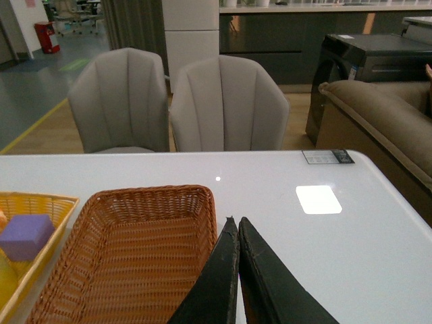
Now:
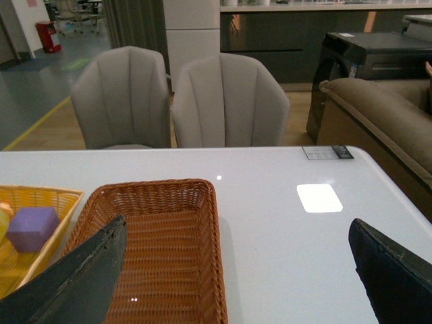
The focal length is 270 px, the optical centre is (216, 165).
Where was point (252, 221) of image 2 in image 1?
hidden
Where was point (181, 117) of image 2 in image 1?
[179, 120]
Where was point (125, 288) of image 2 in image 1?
[121, 299]
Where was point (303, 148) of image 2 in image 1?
[303, 152]
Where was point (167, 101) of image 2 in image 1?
[165, 103]
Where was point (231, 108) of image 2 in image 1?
[230, 111]
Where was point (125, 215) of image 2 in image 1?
[122, 222]
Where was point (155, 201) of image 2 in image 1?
[152, 208]
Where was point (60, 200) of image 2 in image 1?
[55, 206]
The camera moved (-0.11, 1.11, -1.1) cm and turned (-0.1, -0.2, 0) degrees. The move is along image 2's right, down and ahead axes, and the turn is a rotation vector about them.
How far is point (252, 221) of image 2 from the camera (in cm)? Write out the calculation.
Match in image 1: hidden, so can't triangulate
Estimated depth ≈ 57.2 cm
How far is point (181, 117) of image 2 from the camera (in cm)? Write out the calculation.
Match in image 1: (179, 120)
Lens distortion: small
Without the rotation = (179, 120) rotated by (0.1, 0.2, 0) degrees = (180, 120)
Shift in y = 120 − 117 = 3 px, too small to triangulate
Estimated depth ≈ 99.2 cm
